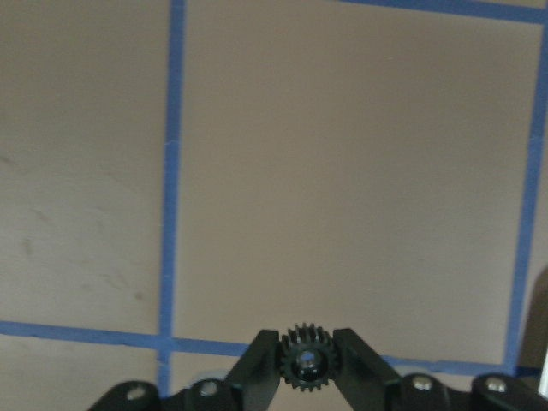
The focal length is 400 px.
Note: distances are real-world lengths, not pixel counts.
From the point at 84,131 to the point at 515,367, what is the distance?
33.6cm

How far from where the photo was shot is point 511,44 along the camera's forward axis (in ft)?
0.834

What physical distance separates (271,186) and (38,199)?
0.154 metres

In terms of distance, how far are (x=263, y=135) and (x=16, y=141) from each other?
0.162 m

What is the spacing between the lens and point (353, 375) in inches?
4.67

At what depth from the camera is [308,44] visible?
25.4cm

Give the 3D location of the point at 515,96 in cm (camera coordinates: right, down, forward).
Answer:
(15.5, -7.1, 25.8)

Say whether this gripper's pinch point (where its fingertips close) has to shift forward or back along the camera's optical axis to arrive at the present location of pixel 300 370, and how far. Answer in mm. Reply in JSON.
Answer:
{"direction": "back", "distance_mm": 30}

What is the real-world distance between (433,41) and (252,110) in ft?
0.407

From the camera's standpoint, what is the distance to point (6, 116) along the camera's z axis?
0.258 m

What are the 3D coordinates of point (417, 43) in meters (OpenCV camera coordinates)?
(0.090, -0.104, 0.254)

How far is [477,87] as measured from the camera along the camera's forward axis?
257 millimetres

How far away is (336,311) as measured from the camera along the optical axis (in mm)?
273

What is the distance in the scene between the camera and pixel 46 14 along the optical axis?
0.251m

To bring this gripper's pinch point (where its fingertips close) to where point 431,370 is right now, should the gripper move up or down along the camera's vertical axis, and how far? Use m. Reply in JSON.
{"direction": "down", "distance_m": 0.058}

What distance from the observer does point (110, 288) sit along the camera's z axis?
0.271 metres

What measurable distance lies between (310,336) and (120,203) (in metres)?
0.177

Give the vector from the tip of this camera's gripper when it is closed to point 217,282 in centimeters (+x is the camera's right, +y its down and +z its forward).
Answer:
(-5.1, -0.6, 11.0)

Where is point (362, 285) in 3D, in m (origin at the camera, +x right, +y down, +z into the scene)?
(0.059, 0.054, 0.271)

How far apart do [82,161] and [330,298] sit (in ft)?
0.620

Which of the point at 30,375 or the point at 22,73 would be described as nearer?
the point at 22,73

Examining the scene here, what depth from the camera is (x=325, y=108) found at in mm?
258

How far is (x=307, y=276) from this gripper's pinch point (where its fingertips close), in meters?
0.111
